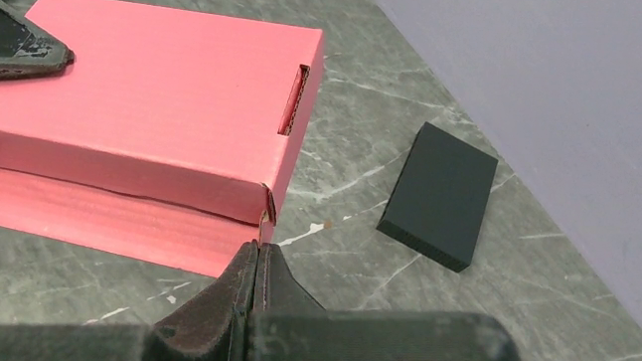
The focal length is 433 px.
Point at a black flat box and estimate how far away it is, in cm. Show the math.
Position in the image: (438, 195)
Edge pixels: (398, 178), (483, 215)
Apparent size = √((483 - 398)² + (215 - 178)²) = 93 px
Physical size ≈ 10.3 cm
Distance = focal length × physical size / apparent size = 433 × 10.3 / 93 = 48.0 cm
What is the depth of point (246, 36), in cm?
16.9
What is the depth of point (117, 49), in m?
0.17
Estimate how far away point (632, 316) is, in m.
0.48
